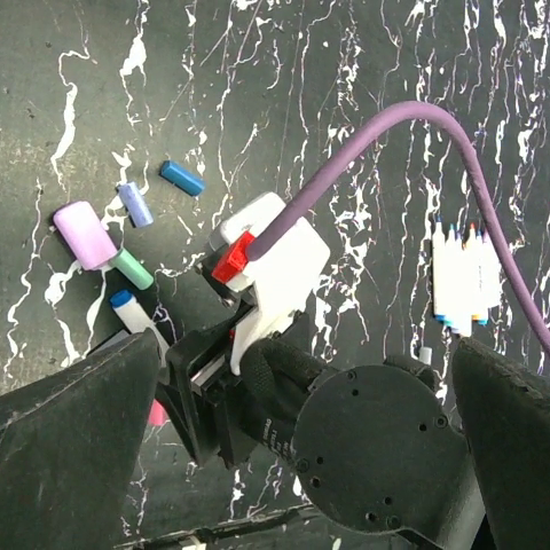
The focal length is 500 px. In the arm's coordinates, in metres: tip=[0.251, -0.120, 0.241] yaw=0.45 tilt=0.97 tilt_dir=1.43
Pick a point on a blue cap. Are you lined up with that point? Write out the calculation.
Blue cap: at (120, 298)
Going straight down, the gripper lands at: (94, 276)
Gap right in the picture: about 0.013 m
Gap up in the picture: about -0.015 m
Picture right, in the arm's axes = (cos(yaw), sin(yaw)) = (cos(0.45), sin(0.45)) = (0.900, 0.435)
Picture up, in the arm's axes = (-sin(yaw), cos(yaw)) = (-0.435, 0.900)
Move = gap right * picture right + gap up * picture up = 0.013 * (0.900, 0.435) + (-0.015) * (-0.435, 0.900) = (0.018, -0.008) m
Target = tip + move = (0.251, -0.120) + (0.018, -0.008) = (0.269, -0.128) m
Distance to move = sqrt(0.018^2 + (-0.008)^2) = 0.01970 m
Lined up (within 0.02 m)? 0.01970 < 0.02, so yes
